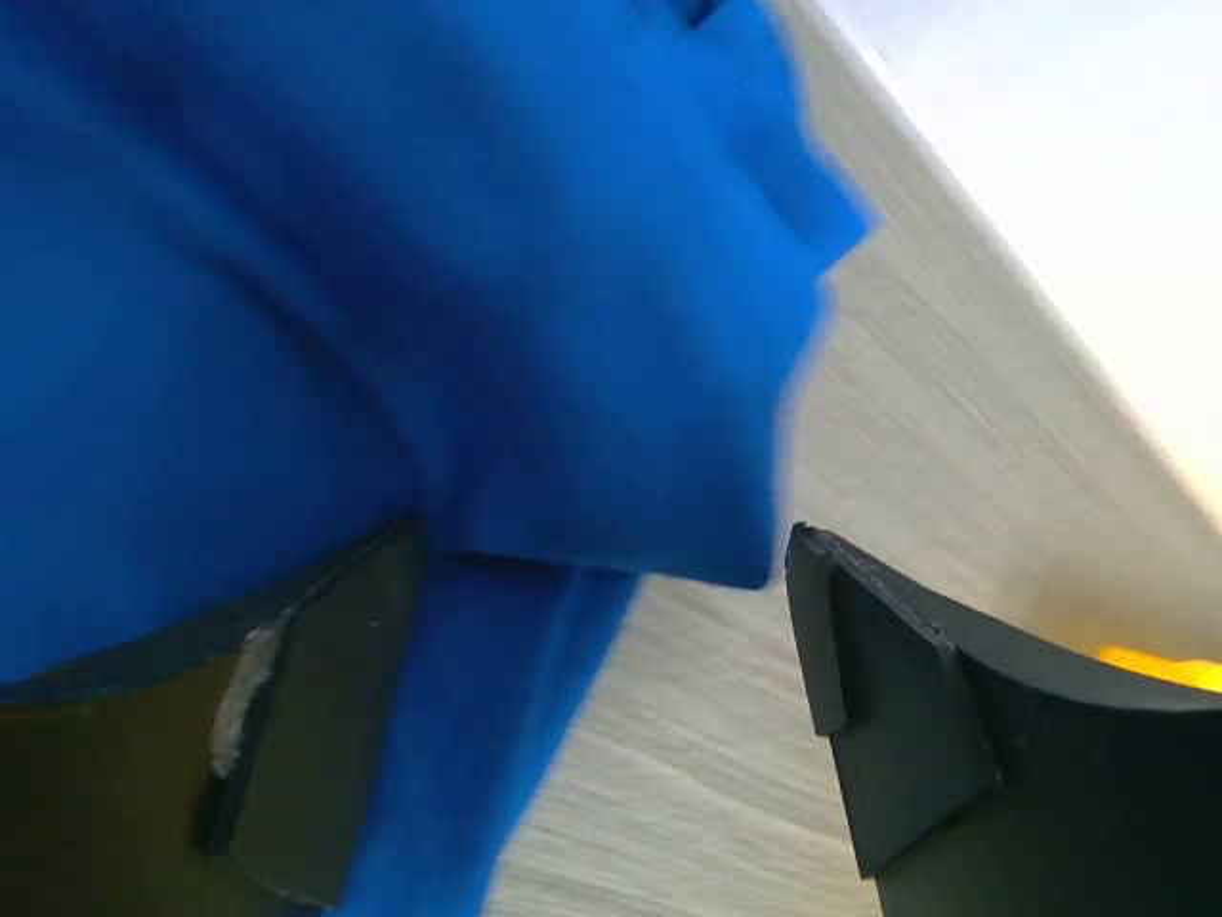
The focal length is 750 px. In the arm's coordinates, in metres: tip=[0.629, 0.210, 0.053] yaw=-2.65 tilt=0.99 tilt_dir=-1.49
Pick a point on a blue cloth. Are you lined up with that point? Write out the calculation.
Blue cloth: at (464, 262)
Where the gripper would land if it went straight down: (599, 548)
Gap right in the picture ≈ -0.030 m
Gap up in the picture ≈ 0.052 m
Picture right, in the arm's axes = (cos(yaw), sin(yaw)) = (cos(-2.65), sin(-2.65)) = (-0.882, -0.472)
Picture up, in the arm's axes = (-sin(yaw), cos(yaw)) = (0.472, -0.882)
Move = gap right × picture right + gap up × picture up = -0.030 × (-0.882, -0.472) + 0.052 × (0.472, -0.882) = (0.051, -0.032) m
Target = tip + move = (0.629, 0.210) + (0.051, -0.032) = (0.680, 0.178) m
Distance to move = √(0.051² + (-0.032)²) = 0.060 m
Lined up (within 0.02 m)? 0.060 ≥ 0.02, so no
